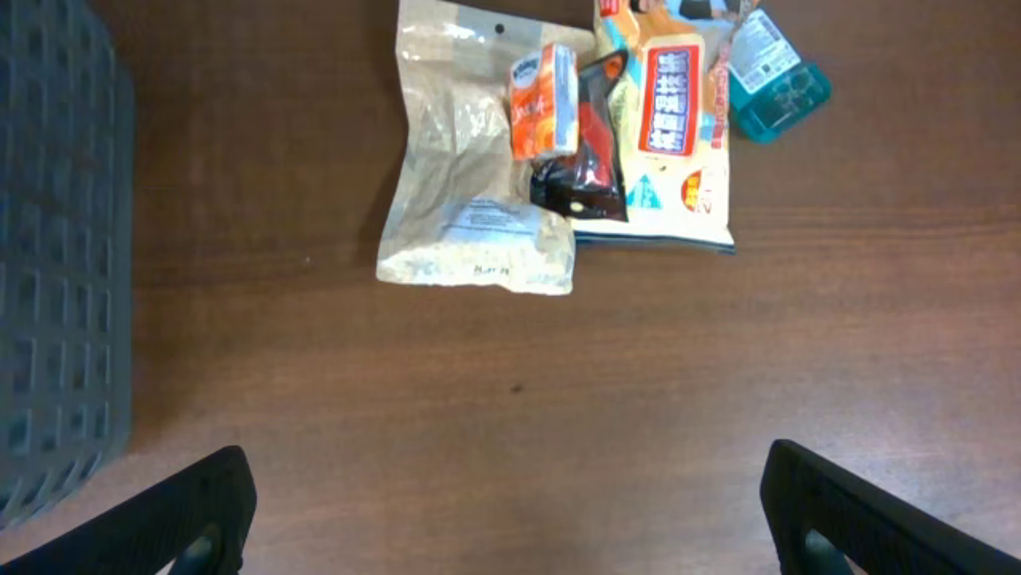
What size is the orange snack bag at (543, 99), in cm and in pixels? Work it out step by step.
True span ≈ 7.6 cm
Edges: (542, 50), (545, 159)
Apparent span = sqrt((545 - 542)^2 + (159 - 50)^2) = 109 px
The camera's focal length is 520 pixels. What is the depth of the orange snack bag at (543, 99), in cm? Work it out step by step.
Depth = focal length * true span / apparent span = 520 * 7.6 / 109 = 36.3 cm
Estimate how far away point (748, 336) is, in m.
0.423
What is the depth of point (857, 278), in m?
0.438
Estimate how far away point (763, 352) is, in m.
0.422
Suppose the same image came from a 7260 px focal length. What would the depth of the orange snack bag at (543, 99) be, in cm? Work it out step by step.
Depth = focal length * true span / apparent span = 7260 * 7.6 / 109 = 506.2 cm
